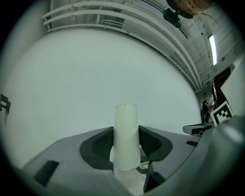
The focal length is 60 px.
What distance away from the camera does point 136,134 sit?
9.7cm

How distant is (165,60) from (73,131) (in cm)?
169.0

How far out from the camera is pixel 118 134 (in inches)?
3.76

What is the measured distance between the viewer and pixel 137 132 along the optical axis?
9.8 cm

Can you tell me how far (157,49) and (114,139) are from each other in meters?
1.42

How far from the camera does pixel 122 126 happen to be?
9.9 cm

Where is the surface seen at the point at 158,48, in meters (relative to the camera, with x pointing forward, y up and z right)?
(0.805, 0.951, 0.671)

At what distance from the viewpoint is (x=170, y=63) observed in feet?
3.46

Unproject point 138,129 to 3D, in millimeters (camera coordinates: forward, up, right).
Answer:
(102, -61, 29)

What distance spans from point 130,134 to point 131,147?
2.5cm

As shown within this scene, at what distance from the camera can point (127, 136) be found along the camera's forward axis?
0.09 m

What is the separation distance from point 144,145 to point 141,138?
1.5 centimetres

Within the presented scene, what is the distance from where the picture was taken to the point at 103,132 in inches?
3.16

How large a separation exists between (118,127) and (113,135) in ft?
0.07

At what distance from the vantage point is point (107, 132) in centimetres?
8.4

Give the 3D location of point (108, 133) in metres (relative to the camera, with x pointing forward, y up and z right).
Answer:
(0.087, -0.060, -0.024)

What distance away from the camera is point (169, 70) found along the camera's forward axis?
818 millimetres
